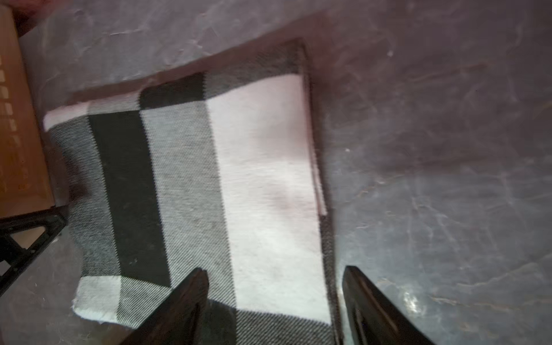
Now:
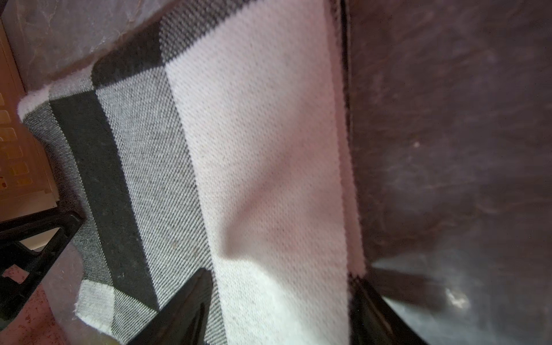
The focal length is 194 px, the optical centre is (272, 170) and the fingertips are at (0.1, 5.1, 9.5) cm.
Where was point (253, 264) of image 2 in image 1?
[256, 227]
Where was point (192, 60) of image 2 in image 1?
[227, 99]
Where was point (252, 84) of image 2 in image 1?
[264, 115]
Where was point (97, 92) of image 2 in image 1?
[141, 112]
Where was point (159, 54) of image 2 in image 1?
[202, 93]
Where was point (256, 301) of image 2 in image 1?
[258, 253]
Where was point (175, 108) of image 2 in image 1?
[209, 126]
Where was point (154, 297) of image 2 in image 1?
[167, 274]
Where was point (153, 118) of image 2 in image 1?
[189, 132]
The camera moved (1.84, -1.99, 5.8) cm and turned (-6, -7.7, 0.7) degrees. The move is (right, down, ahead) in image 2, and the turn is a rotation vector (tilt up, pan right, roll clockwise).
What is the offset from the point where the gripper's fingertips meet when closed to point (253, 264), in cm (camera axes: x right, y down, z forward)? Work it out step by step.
Match in image 1: (256, 227)
Lens distortion: small
Without the rotation = (256, 227) rotated by (6, 7.7, -0.7) degrees = (283, 205)
Parallax in y = 205 − 264 = -59 px
Pixels from centre = 205 − 170 = 35 px
Depth = (focal length × move down − pixels from centre × move ahead) / parallax = (194 × (-1.99) − 35 × 5.8) / (-59) = (-386.06 − 203) / (-59) = -589.06 / (-59) = 10.0 cm
Right of the camera ≈ -1.0 cm
Down from the camera ≈ 4.5 cm
Offset = (right, down, depth) − fingertips = (-1.0, 4.5, 10.0) − (0.1, 5.1, 9.5) = (-1.1, -0.6, 0.5) cm
Between the fingers? maybe
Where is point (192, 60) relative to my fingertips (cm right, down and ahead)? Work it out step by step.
Match in image 1: (227, 99)
Lens distortion: small
Without the rotation = (227, 99) rotated by (6, 7.7, -0.7) degrees = (251, 77)
Parallax in x = 251 − 192 = 59 px
Pixels from centre = 251 − 272 = -21 px
Depth = (focal length × move right − pixels from centre × move ahead) / parallax = (194 × 1.84 − (-21) × 5.8) / 59 = (356.96 − (-121.8)) / 59 = 478.76 / 59 = 8.1 cm
Right of the camera ≈ -3.4 cm
Down from the camera ≈ -4.3 cm
Offset = (right, down, depth) − fingertips = (-3.4, -4.3, 8.1) − (0.1, 5.1, 9.5) = (-3.5, -9.4, -1.4) cm
Between the fingers? no
